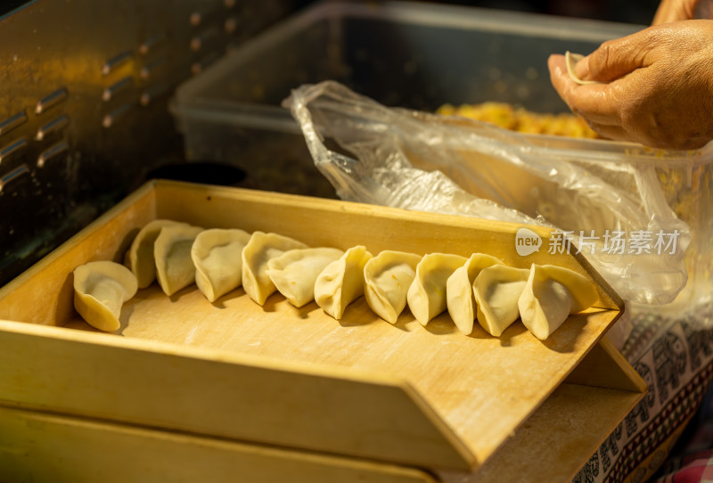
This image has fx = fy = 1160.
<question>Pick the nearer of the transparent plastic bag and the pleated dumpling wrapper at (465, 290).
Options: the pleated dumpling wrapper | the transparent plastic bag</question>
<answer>the pleated dumpling wrapper</answer>
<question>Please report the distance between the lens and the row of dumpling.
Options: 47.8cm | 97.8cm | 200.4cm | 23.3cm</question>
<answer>97.8cm</answer>
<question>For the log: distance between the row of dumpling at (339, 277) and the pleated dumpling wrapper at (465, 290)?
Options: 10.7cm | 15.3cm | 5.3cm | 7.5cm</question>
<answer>10.7cm</answer>
